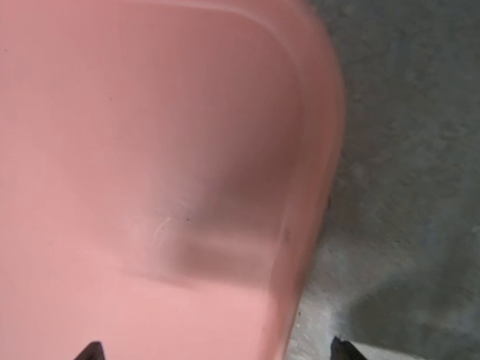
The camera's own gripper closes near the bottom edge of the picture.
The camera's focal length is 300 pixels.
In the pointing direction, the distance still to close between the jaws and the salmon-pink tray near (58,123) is 39 mm.
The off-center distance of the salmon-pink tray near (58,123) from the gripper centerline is 53 mm left.
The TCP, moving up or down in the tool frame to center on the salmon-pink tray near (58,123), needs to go 60 mm up.
